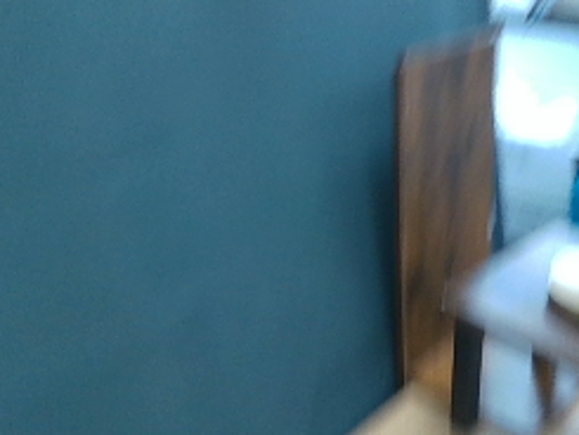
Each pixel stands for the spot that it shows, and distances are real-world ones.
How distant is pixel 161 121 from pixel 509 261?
0.376 metres

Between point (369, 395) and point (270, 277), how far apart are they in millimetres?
210

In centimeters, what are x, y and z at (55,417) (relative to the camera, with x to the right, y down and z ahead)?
(-17.0, 14.5, 52.9)

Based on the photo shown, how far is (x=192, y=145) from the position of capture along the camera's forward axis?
1.956 ft

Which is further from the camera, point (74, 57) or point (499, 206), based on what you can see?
point (499, 206)

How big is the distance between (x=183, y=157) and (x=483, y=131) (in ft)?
1.250

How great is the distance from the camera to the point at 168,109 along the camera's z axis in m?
0.577

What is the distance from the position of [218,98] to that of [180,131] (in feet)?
0.159

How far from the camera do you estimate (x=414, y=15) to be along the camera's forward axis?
30.64 inches

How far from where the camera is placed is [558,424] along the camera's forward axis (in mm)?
736

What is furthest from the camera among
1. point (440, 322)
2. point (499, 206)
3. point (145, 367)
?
point (499, 206)

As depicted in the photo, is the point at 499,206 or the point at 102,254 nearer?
the point at 102,254

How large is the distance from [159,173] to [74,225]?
0.082m

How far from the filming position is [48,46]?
19.81 inches

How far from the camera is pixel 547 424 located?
729 mm

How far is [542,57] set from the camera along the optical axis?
2.757 metres

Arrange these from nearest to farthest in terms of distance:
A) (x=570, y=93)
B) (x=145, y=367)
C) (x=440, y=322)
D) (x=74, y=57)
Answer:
(x=74, y=57) → (x=145, y=367) → (x=440, y=322) → (x=570, y=93)

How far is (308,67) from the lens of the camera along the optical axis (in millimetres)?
678

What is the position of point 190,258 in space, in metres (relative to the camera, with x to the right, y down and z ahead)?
(-0.083, 0.035, 0.604)

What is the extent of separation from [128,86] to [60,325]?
0.606ft

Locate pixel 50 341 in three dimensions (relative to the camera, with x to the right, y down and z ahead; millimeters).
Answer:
(-172, 89, 523)

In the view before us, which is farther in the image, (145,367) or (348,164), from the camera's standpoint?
(348,164)

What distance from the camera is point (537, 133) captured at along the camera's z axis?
2.436m
